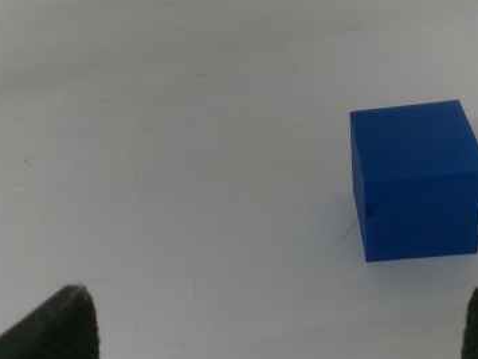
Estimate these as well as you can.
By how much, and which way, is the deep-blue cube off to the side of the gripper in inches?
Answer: right by 2.4
